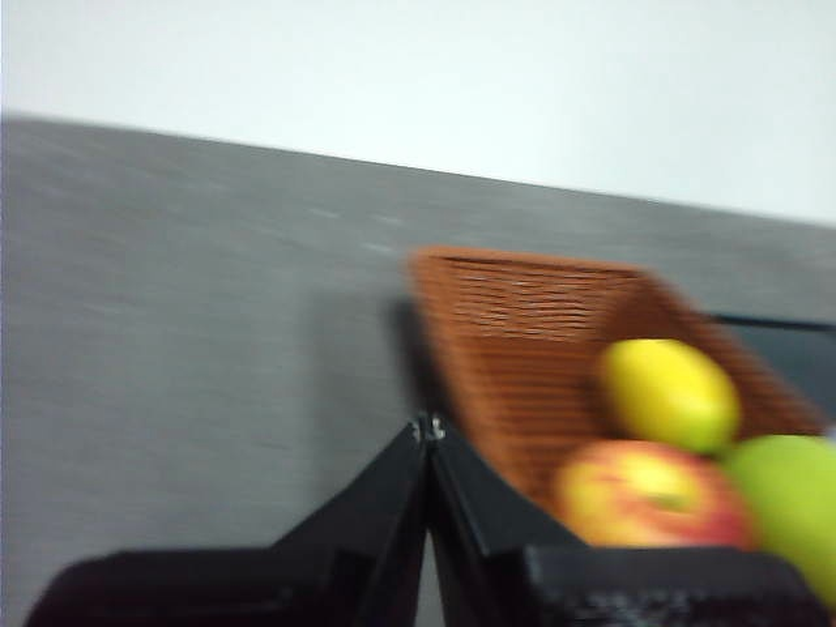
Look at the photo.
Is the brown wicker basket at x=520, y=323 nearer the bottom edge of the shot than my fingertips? No.
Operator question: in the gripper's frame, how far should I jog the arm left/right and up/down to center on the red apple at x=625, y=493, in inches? 2.7 inches to the right, 2.4 inches down.
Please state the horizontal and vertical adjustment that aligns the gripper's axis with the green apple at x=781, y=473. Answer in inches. 5.6 inches to the right, 2.9 inches down.
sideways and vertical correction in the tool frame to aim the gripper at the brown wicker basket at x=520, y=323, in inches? 2.6 inches to the right, 3.3 inches down.
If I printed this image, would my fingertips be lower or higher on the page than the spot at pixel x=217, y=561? Higher.
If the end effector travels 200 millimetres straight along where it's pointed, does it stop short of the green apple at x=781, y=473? No.
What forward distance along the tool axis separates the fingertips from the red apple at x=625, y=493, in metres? 0.061 metres.
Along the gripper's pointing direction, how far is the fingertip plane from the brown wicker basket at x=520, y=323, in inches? 11.1 inches.
